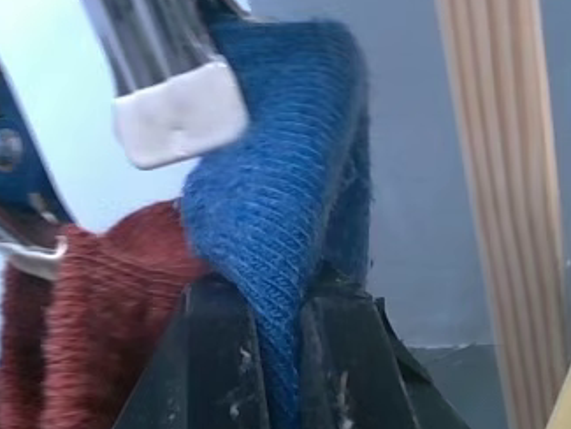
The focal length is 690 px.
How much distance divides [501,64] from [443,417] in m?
0.30

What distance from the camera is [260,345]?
7.8cm

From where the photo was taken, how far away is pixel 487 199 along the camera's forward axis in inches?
15.29

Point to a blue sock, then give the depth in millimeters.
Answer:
(280, 174), 90 millimeters

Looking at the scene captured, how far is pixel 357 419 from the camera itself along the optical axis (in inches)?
2.56

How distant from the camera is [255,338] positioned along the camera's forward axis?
76mm

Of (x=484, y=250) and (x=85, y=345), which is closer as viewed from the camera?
(x=85, y=345)

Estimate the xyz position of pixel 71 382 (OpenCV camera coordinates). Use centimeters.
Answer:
(-2.6, 2.1, 8.3)

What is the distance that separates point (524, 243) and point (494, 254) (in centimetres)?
1.9

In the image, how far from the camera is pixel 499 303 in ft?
1.41

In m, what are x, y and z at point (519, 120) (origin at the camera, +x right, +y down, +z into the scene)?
(0.113, -0.046, 0.355)

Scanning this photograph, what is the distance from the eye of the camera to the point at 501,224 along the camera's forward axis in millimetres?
395

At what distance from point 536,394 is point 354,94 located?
1.316 feet

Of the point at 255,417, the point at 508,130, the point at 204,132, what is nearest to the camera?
the point at 255,417

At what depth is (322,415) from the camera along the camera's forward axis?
0.07 m

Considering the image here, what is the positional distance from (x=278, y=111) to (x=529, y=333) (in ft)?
1.23

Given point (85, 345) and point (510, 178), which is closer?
point (85, 345)

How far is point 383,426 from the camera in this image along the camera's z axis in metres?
0.07
